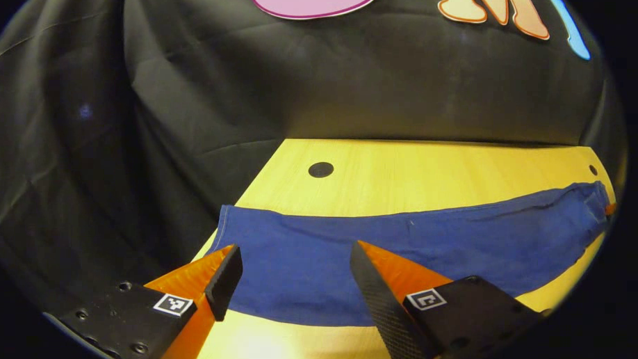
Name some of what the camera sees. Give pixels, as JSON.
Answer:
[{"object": "table", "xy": [438, 170]}, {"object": "jeans", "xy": [404, 250]}]

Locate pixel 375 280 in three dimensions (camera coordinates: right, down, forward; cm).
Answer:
(3.1, 6.0, 10.3)

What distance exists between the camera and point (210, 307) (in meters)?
0.076

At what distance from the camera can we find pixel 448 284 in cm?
7.6

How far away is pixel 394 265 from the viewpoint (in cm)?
10.9

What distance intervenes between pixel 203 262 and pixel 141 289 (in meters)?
0.046

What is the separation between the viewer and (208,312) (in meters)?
0.072

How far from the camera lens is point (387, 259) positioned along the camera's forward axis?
117 mm

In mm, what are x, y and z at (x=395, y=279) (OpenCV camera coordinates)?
(38, 56, 95)

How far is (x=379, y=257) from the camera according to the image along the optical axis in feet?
0.391

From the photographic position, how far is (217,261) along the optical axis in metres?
0.110

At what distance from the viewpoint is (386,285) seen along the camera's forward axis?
91mm
